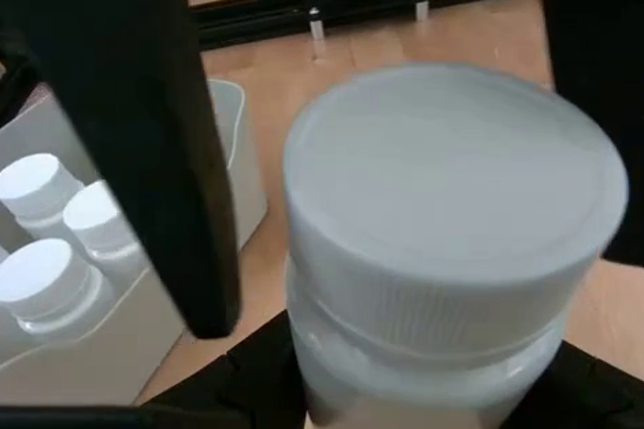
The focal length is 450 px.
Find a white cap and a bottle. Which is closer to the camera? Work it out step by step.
White cap: at (455, 185), depth ≈ 5.2 cm
Bottle: at (51, 288), depth ≈ 18.5 cm
Depths: 5.2 < 18.5
Answer: white cap
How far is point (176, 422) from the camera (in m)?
0.04
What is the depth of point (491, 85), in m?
0.06
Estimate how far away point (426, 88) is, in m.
0.06
